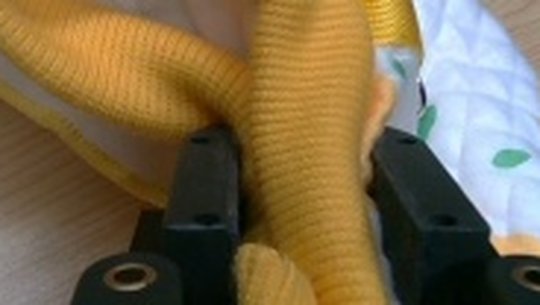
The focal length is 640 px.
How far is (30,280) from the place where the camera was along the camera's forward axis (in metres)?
0.145

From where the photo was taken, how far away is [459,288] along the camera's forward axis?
0.249 ft

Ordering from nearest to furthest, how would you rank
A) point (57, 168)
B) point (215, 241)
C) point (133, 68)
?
point (215, 241), point (133, 68), point (57, 168)

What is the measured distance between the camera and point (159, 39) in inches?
3.82

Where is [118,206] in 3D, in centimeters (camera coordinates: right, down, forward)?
(-3.8, 1.4, 15.9)

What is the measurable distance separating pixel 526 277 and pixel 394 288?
0.015 m

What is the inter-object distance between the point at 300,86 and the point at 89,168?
0.091m

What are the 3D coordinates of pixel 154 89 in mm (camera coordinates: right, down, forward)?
(-18, -10, 98)

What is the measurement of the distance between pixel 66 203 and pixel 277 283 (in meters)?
0.096

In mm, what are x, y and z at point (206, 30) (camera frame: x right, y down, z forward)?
(-10, -19, 101)

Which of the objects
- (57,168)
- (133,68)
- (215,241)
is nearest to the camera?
(215,241)

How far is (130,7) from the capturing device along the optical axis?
102 millimetres

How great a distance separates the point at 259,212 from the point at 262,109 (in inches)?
0.55

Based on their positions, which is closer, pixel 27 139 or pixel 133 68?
pixel 133 68

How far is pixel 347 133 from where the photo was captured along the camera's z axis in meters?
0.088

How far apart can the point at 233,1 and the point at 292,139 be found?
2.6 centimetres

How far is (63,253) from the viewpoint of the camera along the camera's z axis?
150 mm

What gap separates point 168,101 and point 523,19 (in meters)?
0.166

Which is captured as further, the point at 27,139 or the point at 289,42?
the point at 27,139

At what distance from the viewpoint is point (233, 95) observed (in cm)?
9.5

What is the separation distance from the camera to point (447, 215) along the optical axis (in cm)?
7.7

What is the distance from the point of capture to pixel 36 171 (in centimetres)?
15.9

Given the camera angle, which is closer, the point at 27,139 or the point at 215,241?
the point at 215,241
